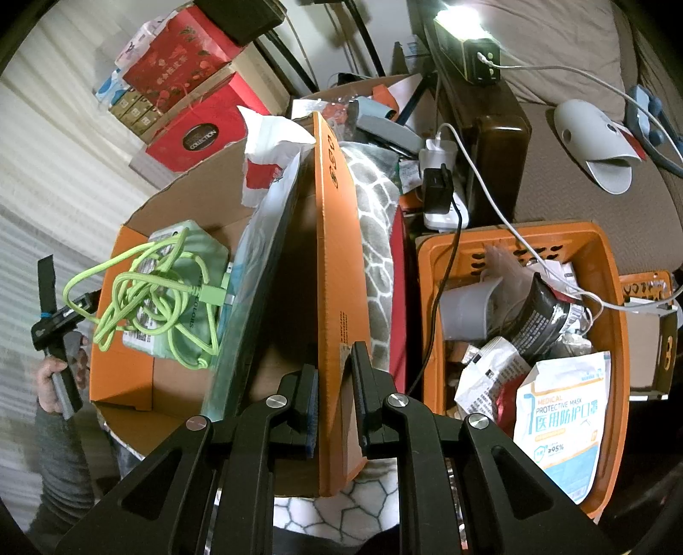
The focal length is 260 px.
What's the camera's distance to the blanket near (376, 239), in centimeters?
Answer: The depth is 23.9 centimeters.
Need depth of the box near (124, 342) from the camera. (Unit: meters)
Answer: Approximately 0.199 meters.
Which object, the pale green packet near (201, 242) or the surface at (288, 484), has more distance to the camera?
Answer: The pale green packet near (201, 242), by depth.
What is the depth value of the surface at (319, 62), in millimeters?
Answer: About 728 millimeters.
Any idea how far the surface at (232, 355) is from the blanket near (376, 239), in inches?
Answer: That's roughly 6.7 inches.
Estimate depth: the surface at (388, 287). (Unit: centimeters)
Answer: Maybe 23.0 centimeters.
